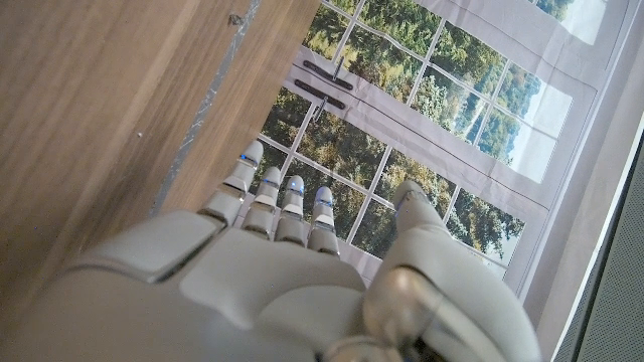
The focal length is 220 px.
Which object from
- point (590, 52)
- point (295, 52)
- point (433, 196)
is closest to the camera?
point (295, 52)

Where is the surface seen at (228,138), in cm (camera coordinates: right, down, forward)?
(-14.1, -6.8, 32.5)

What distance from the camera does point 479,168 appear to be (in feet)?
1.791

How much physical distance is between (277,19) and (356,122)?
250 millimetres

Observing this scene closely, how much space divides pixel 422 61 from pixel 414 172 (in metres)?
0.246

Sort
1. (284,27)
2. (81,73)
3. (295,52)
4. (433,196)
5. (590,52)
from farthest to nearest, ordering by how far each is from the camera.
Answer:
1. (590,52)
2. (433,196)
3. (295,52)
4. (284,27)
5. (81,73)

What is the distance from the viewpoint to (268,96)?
1.399ft

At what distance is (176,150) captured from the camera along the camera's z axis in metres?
0.213

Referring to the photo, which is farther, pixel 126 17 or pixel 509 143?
pixel 509 143

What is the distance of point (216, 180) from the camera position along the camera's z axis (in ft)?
1.166

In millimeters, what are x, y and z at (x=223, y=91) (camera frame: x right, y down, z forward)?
(-115, -102, 252)

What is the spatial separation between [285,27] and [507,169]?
585mm

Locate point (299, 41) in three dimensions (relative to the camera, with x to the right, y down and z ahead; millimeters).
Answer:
(-56, -286, 470)

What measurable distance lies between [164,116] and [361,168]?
15.34 inches

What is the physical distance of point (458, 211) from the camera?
0.538 metres

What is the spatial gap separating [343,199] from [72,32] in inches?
17.26

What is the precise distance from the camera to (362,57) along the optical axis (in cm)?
51.4

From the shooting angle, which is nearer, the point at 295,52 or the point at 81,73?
the point at 81,73

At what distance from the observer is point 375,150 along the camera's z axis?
0.510 metres

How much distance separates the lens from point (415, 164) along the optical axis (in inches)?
20.59

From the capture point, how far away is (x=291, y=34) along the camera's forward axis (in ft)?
1.318

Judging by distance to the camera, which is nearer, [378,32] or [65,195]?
[65,195]

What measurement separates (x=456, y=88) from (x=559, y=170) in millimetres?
335
